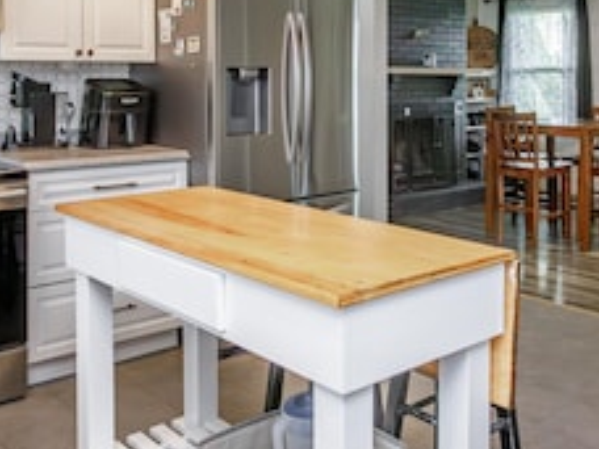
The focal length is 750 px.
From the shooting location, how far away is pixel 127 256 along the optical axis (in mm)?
1932

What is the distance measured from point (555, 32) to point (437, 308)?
284 inches

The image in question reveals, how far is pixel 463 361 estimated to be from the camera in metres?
1.61

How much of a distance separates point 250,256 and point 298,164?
2.34 meters

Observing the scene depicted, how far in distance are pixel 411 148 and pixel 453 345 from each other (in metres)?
5.46

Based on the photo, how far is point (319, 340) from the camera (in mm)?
1404

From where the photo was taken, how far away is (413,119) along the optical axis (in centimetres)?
682

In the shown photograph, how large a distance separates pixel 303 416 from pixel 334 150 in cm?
226

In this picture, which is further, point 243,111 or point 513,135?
point 513,135

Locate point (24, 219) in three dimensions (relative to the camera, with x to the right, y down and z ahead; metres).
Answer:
(-1.09, -0.04, 3.04)

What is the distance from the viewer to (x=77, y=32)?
350cm

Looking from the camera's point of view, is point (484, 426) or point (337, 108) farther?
point (337, 108)

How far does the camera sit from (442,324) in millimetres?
1529

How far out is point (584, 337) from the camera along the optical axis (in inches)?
150

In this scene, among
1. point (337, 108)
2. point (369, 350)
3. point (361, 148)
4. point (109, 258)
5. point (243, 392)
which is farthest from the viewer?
point (361, 148)

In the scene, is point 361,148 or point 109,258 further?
point 361,148

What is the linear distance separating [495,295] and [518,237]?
4.58 meters

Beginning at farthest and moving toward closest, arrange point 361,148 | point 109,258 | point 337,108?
point 361,148, point 337,108, point 109,258

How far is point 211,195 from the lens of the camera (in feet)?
7.65

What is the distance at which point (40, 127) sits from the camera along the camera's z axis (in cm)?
363

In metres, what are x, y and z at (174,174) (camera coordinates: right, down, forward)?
(-0.59, -0.25, 3.55)

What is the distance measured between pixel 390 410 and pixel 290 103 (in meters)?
2.02

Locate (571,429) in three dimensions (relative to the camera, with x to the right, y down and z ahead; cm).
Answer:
(101, 73, 292)
